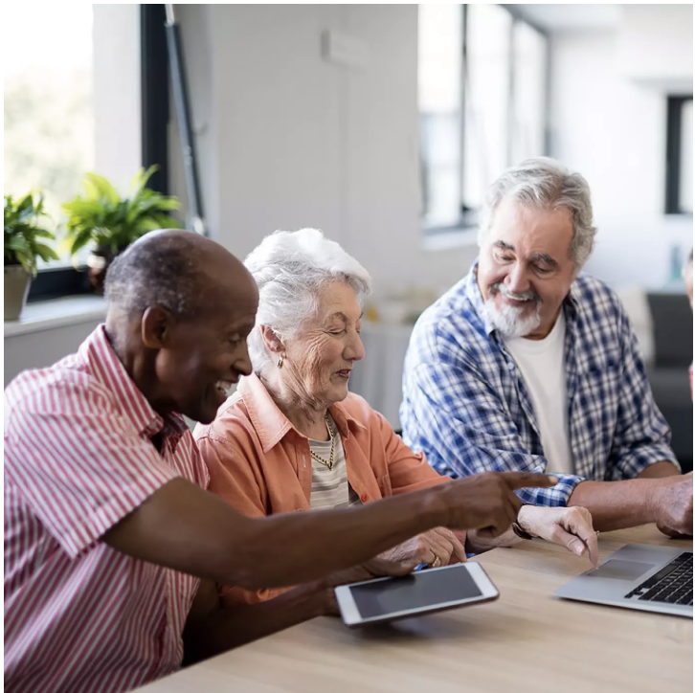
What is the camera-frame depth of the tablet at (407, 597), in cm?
121.5
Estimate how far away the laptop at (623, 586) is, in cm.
135.5
